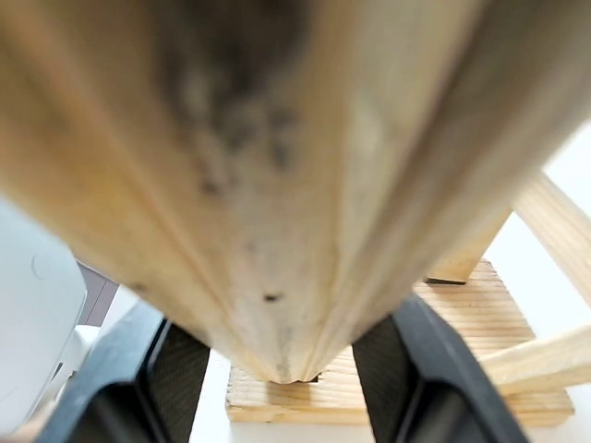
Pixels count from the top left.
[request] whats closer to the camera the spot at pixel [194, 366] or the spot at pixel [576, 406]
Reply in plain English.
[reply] In the comparison between the spot at pixel [194, 366] and the spot at pixel [576, 406], the closer to the camera is the spot at pixel [194, 366].
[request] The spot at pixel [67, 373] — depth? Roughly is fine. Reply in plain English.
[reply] Relative to the camera, the spot at pixel [67, 373] sits at a depth of 24 cm.
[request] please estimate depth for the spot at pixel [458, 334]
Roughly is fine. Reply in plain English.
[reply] The range from the camera to the spot at pixel [458, 334] is 6 cm.
